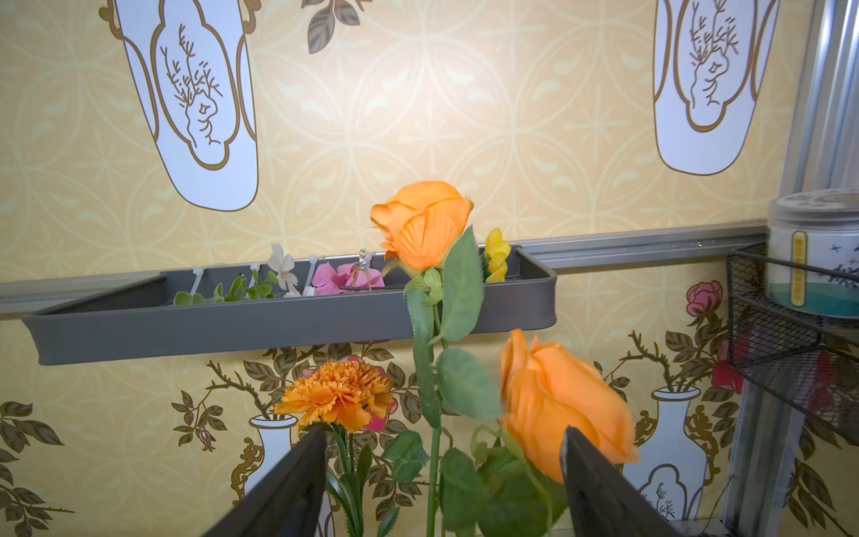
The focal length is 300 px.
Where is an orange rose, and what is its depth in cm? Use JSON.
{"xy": [556, 394], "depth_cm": 13.1}
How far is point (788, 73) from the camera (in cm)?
32.4
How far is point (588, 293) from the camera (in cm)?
38.1
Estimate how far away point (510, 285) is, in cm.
21.3
